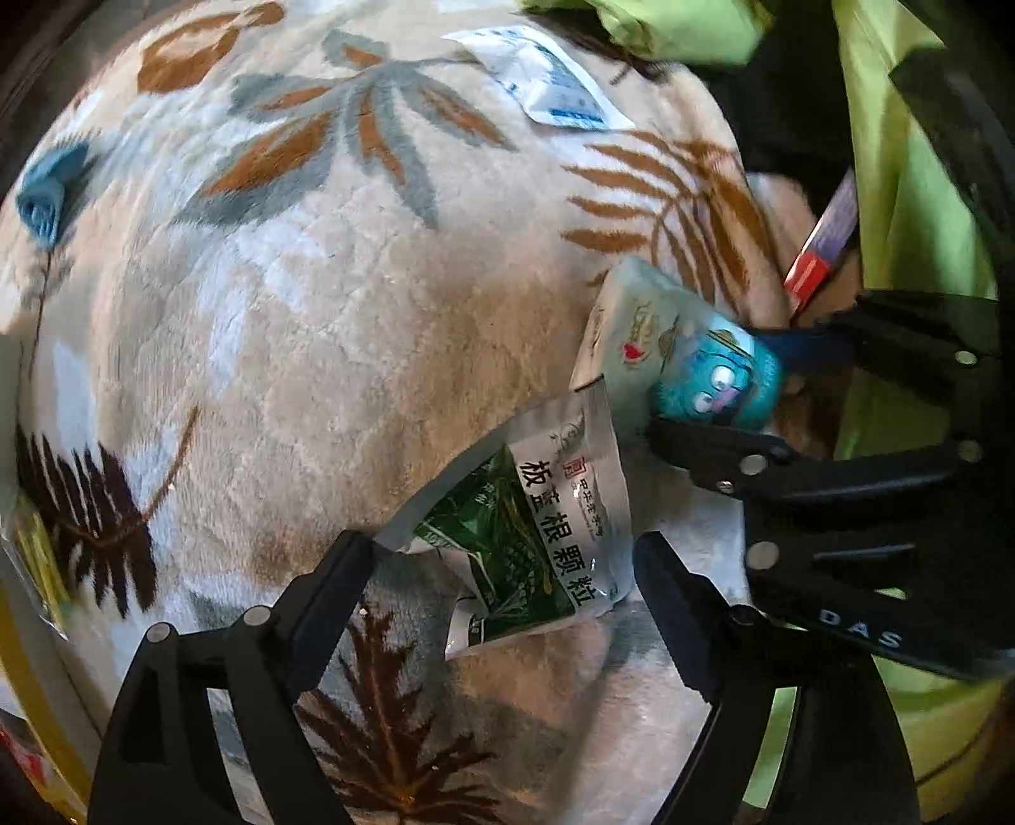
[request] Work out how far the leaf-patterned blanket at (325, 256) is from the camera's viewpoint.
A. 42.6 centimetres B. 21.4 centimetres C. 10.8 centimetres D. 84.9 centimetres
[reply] C.
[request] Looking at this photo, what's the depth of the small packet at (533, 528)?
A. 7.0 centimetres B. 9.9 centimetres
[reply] B.
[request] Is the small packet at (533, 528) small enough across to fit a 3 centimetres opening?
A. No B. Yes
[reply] A.
